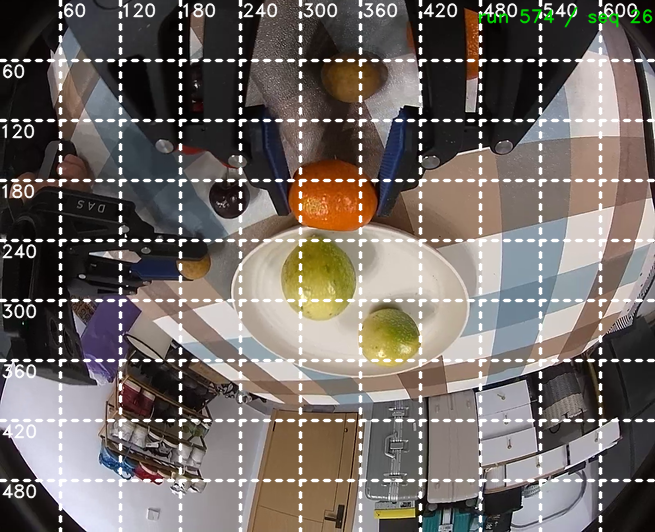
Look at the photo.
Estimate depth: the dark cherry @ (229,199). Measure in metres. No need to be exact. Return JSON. {"answer_m": 0.18}
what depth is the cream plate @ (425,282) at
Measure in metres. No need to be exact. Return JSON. {"answer_m": 0.24}
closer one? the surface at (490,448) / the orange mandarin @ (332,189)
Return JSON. {"answer": "orange mandarin @ (332,189)"}
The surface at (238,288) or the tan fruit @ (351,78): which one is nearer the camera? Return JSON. {"answer": "tan fruit @ (351,78)"}
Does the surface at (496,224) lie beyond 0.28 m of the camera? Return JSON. {"answer": false}
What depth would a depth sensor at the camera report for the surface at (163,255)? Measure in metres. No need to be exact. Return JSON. {"answer_m": 0.15}
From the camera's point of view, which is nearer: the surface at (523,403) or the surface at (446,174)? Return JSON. {"answer": "surface at (446,174)"}
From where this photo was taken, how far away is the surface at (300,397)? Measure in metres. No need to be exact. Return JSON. {"answer_m": 0.55}
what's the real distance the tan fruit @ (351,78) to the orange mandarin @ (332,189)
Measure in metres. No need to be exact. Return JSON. {"answer_m": 0.07}
